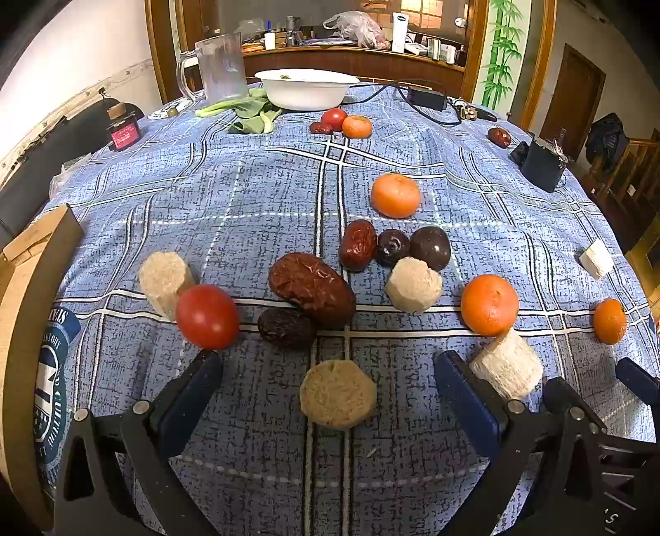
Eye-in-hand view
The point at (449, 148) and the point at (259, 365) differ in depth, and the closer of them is the point at (259, 365).
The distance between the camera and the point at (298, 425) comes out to 9 cm.
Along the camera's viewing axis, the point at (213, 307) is 10 cm out.
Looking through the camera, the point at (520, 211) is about 18 cm away.
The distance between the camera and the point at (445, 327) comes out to 12 cm.
